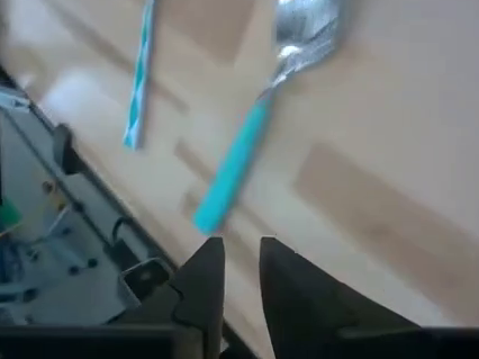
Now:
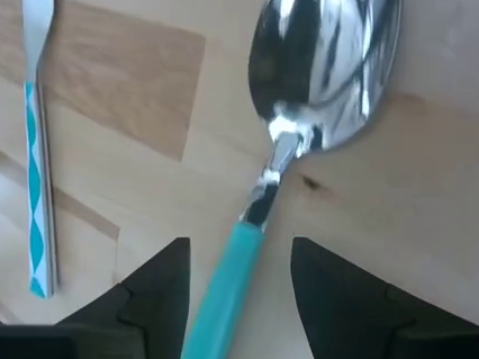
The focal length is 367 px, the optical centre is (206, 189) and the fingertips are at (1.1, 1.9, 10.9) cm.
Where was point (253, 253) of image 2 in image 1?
[260, 120]
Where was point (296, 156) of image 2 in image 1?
[294, 70]
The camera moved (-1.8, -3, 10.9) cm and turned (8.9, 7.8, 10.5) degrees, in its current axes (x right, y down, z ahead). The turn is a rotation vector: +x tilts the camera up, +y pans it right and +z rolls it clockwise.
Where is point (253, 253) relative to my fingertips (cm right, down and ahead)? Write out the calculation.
Same point in image 1: (260, 120)
Lens distortion: small
Without the rotation = (260, 120) rotated by (-8.9, -7.8, -10.5) degrees = (201, 174)
Parallax in y = 174 - 253 = -79 px
Pixels from centre = 174 - 189 = -15 px
Depth = (focal length · move down - pixels from centre · move ahead) / parallax = (367 · (-3) - (-15) · 10.9) / (-79) = (-1101 - (-163.5)) / (-79) = -937.5 / (-79) = 11.9 cm
Right of the camera = (x - centre x) · depth / focal length = (253 - 206) · 11.9 / 367 = 1.5 cm
Down from the camera = (y - centre y) · depth / focal length = (253 - 189) · 11.9 / 367 = 2.1 cm
From the fingertips = (right, down, depth) - fingertips = (1.5, 2.1, 11.9) - (1.1, 1.9, 10.9) = (0.4, 0.2, 1.0) cm
Between the fingers? maybe
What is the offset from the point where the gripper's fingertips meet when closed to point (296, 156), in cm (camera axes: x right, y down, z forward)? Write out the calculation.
Same point in image 1: (294, 70)
Lens distortion: small
Without the rotation = (294, 70) rotated by (-8.9, -7.8, -10.5) degrees = (224, 123)
Parallax in x = 224 - 296 = -72 px
Pixels from centre = 224 - 206 = 18 px
Depth = (focal length · move right - pixels from centre · move ahead) / parallax = (367 · (-1.8) - 18 · 10.9) / (-72) = (-660.6 - 196.2) / (-72) = -856.8 / (-72) = 11.9 cm
Right of the camera = (x - centre x) · depth / focal length = (296 - 206) · 11.9 / 367 = 2.9 cm
Down from the camera = (y - centre y) · depth / focal length = (156 - 189) · 11.9 / 367 = -1.1 cm
From the fingertips = (right, down, depth) - fingertips = (2.9, -1.1, 11.9) - (1.1, 1.9, 10.9) = (1.8, -3.0, 1.0) cm
Between the fingers? no
